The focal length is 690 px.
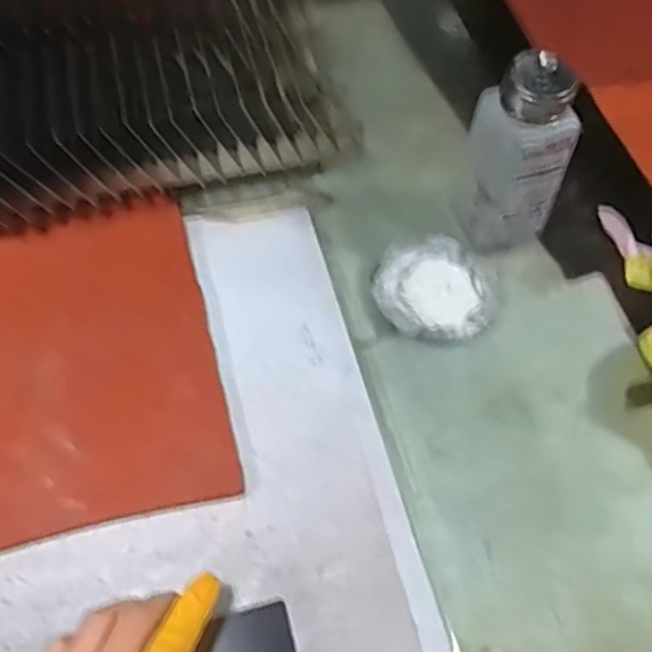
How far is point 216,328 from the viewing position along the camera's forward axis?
43.9cm

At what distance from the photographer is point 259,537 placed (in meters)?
0.370

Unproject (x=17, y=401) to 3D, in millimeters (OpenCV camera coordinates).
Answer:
(-177, 43, 395)

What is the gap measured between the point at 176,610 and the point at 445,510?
0.511 ft

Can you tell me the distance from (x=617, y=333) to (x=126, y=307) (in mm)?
320

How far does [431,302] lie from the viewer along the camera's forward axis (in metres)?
0.456

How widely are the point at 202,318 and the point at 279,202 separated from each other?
0.113 m

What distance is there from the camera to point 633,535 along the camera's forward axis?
385 millimetres

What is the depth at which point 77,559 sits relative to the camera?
1.184ft

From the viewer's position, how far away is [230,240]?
0.482 m

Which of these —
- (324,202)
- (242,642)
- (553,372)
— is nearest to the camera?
(242,642)

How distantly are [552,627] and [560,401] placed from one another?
13.3 centimetres

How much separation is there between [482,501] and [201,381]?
0.585 feet

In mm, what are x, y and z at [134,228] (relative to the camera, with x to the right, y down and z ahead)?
(-133, -67, 478)

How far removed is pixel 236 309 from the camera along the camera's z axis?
0.448m

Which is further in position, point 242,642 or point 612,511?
point 612,511

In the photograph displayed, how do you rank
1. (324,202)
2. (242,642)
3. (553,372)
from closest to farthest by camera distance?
(242,642) < (553,372) < (324,202)

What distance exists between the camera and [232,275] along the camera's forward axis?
1.524 feet

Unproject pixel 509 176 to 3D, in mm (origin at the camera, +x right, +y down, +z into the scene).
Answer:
(113, -92, 424)

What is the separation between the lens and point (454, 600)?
36.0 centimetres

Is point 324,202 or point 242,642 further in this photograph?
point 324,202

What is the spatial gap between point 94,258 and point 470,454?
0.274 metres
